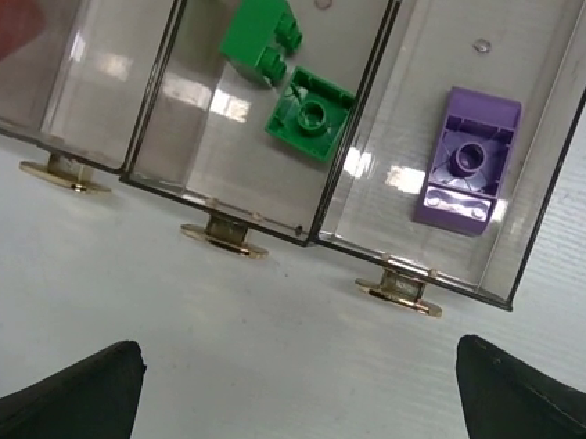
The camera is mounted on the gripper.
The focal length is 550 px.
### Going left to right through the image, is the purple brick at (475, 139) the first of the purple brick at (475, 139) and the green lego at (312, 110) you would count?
no

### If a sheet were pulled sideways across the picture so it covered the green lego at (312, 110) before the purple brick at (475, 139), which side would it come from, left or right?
left

